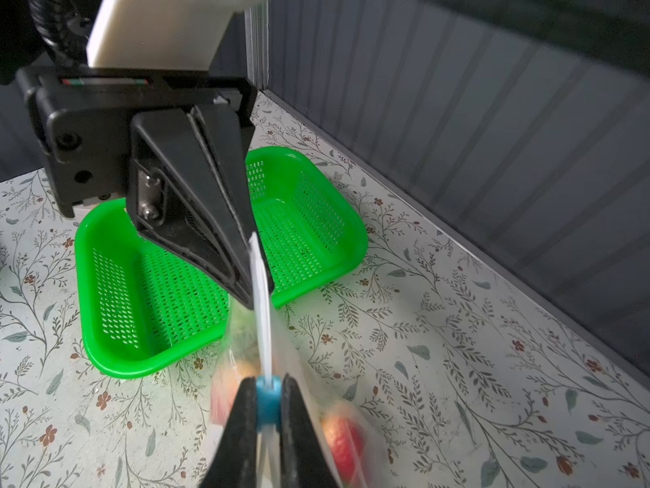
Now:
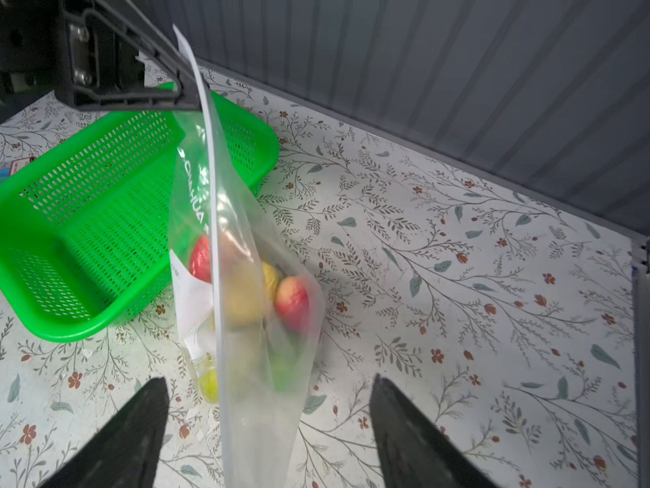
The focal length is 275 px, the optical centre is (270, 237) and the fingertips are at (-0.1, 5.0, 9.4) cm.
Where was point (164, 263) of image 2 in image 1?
[216, 332]
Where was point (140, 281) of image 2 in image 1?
[190, 341]
